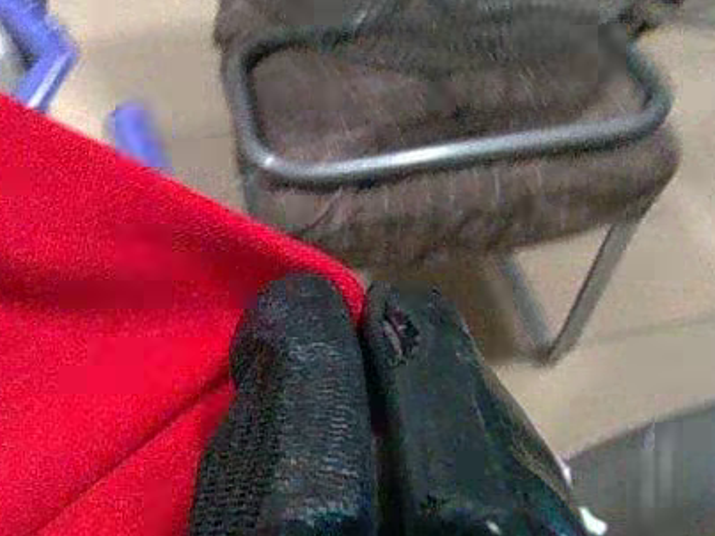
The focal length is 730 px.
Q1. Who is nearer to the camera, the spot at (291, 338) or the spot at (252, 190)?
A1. spot at (291, 338)

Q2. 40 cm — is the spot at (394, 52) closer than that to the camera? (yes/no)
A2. no

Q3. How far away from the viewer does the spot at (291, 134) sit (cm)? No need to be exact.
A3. 68

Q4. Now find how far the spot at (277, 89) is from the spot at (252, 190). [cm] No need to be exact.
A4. 12

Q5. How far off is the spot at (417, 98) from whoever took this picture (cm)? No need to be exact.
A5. 72

